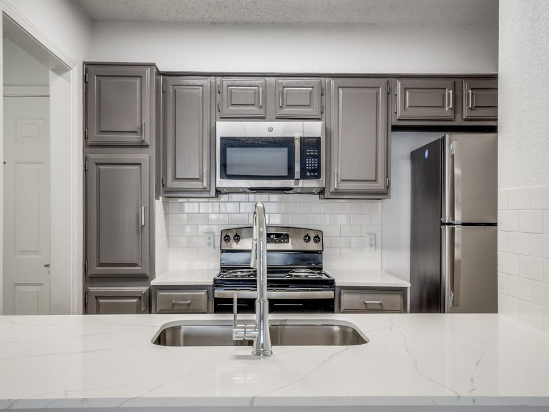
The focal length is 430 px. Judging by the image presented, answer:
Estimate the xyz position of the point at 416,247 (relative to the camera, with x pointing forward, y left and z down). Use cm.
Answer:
(326, -106, 31)

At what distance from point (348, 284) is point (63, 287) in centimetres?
178

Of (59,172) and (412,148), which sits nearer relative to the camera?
(59,172)

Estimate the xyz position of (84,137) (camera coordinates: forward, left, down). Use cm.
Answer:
(276, 124, -45)

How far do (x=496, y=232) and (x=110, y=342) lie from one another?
2.41 meters

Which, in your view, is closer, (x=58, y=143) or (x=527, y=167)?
(x=527, y=167)

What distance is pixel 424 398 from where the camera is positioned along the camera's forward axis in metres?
0.88

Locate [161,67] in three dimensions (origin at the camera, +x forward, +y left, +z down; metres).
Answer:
(3.22, 0.85, -1.04)

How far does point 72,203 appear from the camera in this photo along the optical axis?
2.59m

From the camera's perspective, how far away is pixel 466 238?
107 inches

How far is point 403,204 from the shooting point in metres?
3.43

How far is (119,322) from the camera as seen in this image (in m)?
1.42

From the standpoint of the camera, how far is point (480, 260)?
108 inches

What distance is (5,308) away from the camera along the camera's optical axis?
3.30 m

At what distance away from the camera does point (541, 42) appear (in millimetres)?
1407

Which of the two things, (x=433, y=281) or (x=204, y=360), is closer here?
(x=204, y=360)

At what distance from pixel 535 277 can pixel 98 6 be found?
306cm

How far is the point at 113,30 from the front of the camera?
3.21 metres

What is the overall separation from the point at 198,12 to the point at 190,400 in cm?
287

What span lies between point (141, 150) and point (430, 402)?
93.9 inches

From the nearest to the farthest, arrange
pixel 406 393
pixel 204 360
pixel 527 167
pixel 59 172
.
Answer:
pixel 406 393
pixel 204 360
pixel 527 167
pixel 59 172

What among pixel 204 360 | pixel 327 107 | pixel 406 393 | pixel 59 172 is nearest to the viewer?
pixel 406 393

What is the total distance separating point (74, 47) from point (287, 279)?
6.73ft
